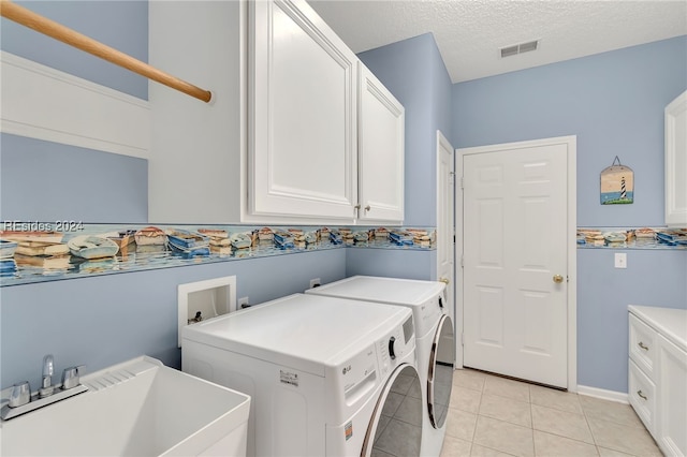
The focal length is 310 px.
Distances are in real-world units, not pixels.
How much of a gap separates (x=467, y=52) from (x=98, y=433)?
3019 millimetres

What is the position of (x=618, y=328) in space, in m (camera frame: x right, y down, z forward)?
(2.13, 0.78, 2.44)

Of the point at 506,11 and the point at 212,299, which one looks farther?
the point at 506,11

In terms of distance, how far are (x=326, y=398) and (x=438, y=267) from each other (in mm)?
1714

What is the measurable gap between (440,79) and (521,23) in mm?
605

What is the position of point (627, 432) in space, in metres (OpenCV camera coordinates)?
(1.86, 1.34, 2.06)

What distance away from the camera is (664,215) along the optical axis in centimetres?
227

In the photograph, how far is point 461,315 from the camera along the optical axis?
9.71 feet

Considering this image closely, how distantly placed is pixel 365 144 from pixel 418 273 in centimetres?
102

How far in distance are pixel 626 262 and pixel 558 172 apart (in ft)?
2.77

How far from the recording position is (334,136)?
4.42 ft

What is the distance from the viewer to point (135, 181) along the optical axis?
1081 mm

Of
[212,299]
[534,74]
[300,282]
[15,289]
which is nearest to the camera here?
[15,289]

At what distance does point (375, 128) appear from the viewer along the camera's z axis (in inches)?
70.2

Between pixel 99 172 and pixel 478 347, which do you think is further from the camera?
pixel 478 347

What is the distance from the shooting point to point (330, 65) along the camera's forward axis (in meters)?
1.32

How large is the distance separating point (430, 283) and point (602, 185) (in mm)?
1706

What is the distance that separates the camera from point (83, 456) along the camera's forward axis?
2.73 feet

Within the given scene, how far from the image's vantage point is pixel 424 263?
2.18 meters

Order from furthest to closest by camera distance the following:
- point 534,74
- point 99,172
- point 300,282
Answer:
point 534,74, point 300,282, point 99,172

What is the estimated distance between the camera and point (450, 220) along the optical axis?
114 inches

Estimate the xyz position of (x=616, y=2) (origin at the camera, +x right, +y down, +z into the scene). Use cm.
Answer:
(167, -138, 192)

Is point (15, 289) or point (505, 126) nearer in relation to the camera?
point (15, 289)
